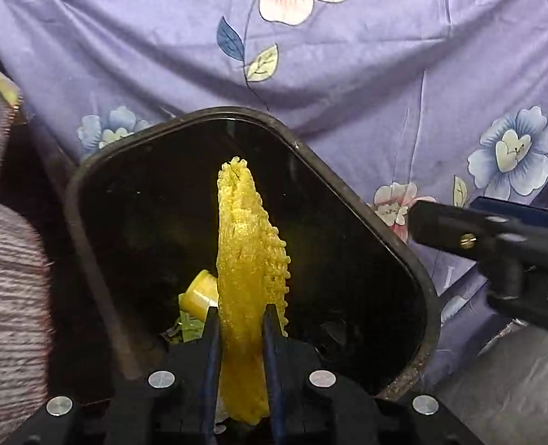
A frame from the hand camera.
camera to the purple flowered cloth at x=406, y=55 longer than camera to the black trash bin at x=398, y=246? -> yes
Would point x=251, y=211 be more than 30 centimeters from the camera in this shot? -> no
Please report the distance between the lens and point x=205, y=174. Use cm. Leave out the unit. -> 36.2
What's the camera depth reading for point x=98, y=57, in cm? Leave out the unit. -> 36.8
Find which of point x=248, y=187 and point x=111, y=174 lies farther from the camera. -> point x=111, y=174
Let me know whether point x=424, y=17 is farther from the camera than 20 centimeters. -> yes
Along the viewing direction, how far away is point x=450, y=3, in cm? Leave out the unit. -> 26.2
